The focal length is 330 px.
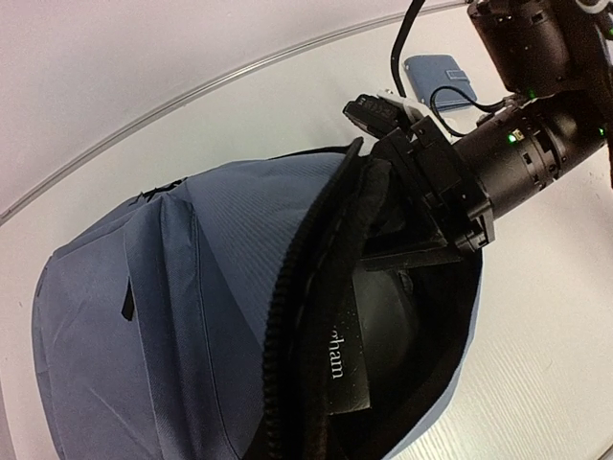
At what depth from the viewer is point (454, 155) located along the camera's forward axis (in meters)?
0.16

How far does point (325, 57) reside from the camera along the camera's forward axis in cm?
47.3

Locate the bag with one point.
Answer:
(163, 287)

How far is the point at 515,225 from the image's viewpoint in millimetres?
317

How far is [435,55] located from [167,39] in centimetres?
40.6

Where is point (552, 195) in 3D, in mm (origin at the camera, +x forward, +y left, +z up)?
(321, -317, 35)

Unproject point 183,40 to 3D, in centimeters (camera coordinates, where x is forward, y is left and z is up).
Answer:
(42.8, 17.7, 28.2)

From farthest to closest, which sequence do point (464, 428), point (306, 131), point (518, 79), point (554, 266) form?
point (306, 131), point (554, 266), point (464, 428), point (518, 79)

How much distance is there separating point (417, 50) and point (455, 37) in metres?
0.09

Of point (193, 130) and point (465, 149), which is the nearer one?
point (465, 149)

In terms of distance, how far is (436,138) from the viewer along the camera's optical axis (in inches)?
6.36

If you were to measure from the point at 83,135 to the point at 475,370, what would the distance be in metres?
0.67

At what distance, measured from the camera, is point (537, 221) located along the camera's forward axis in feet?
1.03

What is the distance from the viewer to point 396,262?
176 millimetres

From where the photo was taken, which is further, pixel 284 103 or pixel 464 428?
pixel 284 103

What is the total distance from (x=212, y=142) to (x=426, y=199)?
0.35m

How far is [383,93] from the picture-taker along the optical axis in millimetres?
225

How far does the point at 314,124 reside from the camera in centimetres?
41.8
